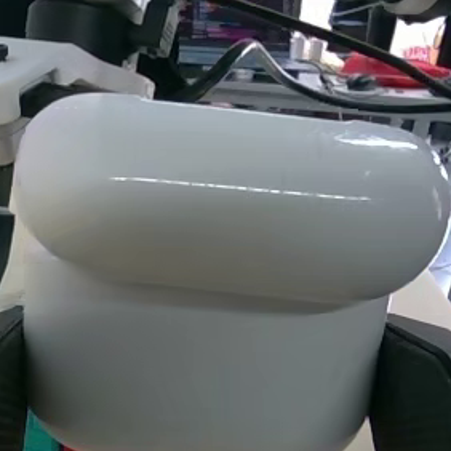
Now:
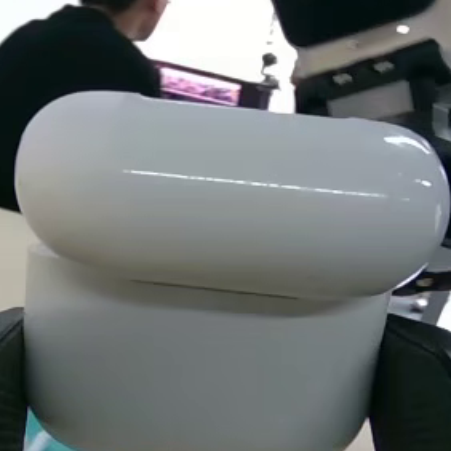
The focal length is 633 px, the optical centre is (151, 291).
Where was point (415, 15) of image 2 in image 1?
out of view
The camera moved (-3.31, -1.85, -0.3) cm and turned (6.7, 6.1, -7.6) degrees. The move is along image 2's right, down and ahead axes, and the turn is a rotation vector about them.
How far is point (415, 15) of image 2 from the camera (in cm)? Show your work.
In image 1: out of view, so can't triangulate
Estimated depth ≈ 16.6 cm
